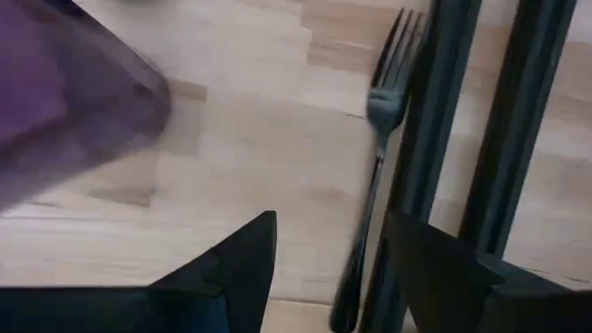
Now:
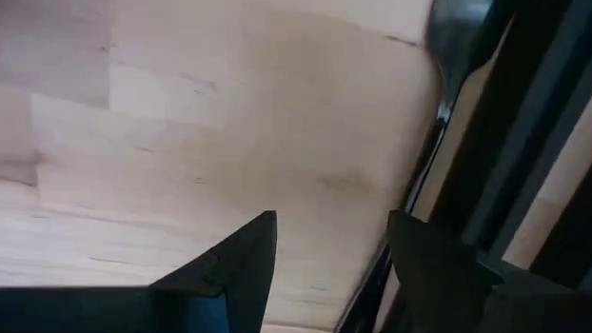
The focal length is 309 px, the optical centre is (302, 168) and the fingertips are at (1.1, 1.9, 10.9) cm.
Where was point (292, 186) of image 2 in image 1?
[294, 197]
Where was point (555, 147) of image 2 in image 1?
[438, 165]
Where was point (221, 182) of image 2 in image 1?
[254, 197]
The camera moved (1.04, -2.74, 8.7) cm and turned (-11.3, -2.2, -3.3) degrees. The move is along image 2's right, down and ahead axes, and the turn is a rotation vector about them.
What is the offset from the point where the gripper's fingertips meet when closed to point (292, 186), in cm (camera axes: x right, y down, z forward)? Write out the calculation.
Match in image 1: (294, 197)
Lens distortion: small
Corrected for the turn = (294, 197) rotated by (11.3, 2.2, 3.3) degrees = (306, 136)
Parallax in y = 136 − 186 = -50 px
Pixels from centre = 136 − 168 = -32 px
Depth = (focal length × move down − pixels from centre × move ahead) / parallax = (309 × (-2.74) − (-32) × 8.7) / (-50) = (-846.66 − (-278.4)) / (-50) = -568.26 / (-50) = 11.4 cm
Right of the camera = (x − centre x) × depth / focal length = (292 − 302) × 11.4 / 309 = -0.4 cm
Down from the camera = (y − centre y) × depth / focal length = (186 − 168) × 11.4 / 309 = 0.7 cm
From the fingertips = (right, down, depth) − fingertips = (-0.4, 0.7, 11.4) − (1.1, 1.9, 10.9) = (-1.5, -1.2, 0.5) cm
Would the fingertips close on that exact spot? maybe
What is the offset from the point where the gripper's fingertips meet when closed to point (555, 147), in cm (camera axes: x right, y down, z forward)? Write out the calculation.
Match in image 1: (438, 165)
Lens distortion: small
Corrected for the turn = (438, 165) rotated by (11.3, 2.2, 3.3) degrees = (457, 111)
Parallax in x = 457 − 555 = -98 px
Pixels from centre = 457 − 302 = 155 px
Depth = (focal length × move right − pixels from centre × move ahead) / parallax = (309 × 1.04 − 155 × 8.7) / (-98) = (321.36 − 1348.5) / (-98) = -1027.14 / (-98) = 10.5 cm
Right of the camera = (x − centre x) × depth / focal length = (555 − 302) × 10.5 / 309 = 8.6 cm
Down from the camera = (y − centre y) × depth / focal length = (147 − 168) × 10.5 / 309 = -0.7 cm
From the fingertips = (right, down, depth) − fingertips = (8.6, -0.7, 10.5) − (1.1, 1.9, 10.9) = (7.5, -2.6, -0.4) cm
Would the fingertips close on that exact spot? no
